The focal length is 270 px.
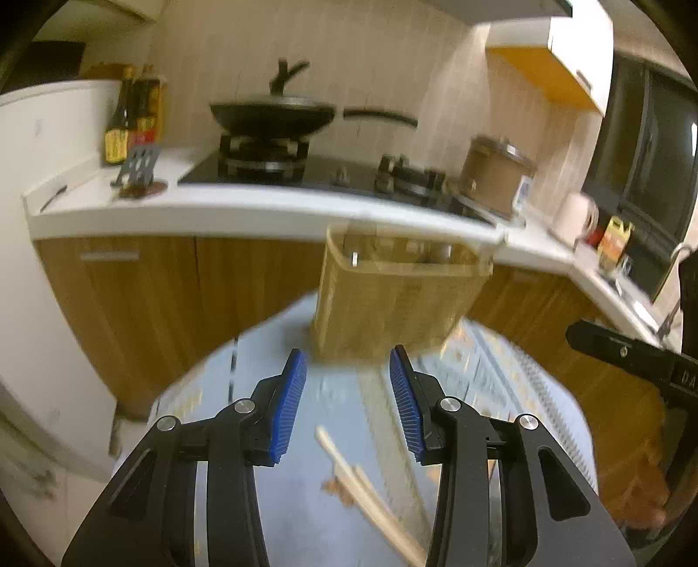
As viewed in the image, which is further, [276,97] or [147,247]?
[276,97]

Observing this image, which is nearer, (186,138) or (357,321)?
(357,321)

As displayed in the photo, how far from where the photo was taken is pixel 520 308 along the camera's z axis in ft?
2.481

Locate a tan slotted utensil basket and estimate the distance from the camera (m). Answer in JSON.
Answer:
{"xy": [399, 297], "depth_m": 0.256}

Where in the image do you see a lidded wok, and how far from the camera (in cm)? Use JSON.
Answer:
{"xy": [273, 116], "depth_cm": 44.1}

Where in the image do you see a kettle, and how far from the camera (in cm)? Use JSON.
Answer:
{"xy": [572, 216], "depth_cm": 78.9}

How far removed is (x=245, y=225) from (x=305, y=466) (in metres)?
0.322

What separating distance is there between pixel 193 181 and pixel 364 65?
72.7 cm

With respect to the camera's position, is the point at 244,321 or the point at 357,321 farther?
the point at 244,321

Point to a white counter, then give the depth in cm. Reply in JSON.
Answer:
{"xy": [210, 210], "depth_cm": 33.6}

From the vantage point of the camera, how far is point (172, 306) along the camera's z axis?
43.0 cm

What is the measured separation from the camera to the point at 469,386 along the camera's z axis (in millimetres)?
319

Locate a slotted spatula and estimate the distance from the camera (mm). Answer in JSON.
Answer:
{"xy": [138, 168], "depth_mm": 287}

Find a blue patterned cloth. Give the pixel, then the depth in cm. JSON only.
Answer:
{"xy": [271, 510], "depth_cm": 16.4}

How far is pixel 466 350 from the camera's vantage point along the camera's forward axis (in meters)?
0.373

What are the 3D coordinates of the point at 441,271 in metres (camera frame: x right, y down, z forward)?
(0.089, -0.017, 0.248)

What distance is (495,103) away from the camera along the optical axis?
2.753ft

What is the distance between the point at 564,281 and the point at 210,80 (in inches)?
53.92

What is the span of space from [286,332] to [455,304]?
0.210m

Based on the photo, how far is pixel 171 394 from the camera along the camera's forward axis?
23.5cm

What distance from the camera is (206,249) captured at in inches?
15.20

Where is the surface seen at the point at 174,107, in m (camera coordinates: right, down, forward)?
(-0.581, -0.606, 0.596)

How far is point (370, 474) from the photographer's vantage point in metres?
0.211
